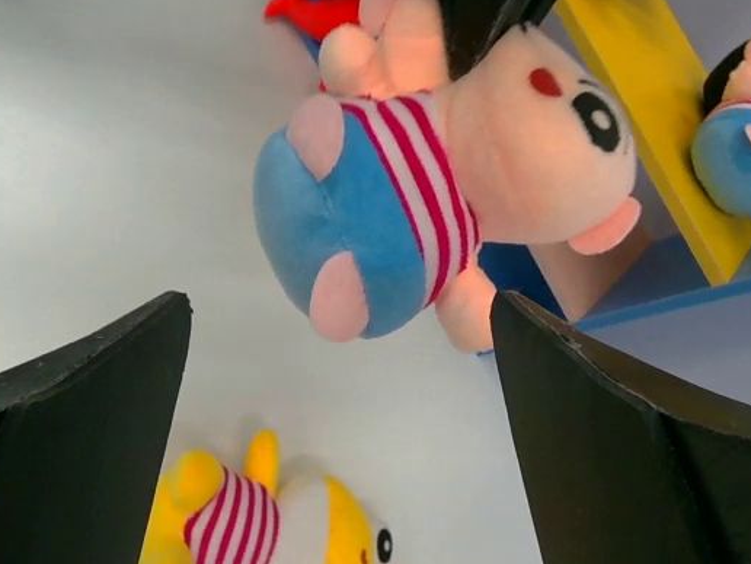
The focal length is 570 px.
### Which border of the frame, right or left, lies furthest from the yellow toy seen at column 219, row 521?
right

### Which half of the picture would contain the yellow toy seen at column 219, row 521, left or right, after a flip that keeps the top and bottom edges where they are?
right

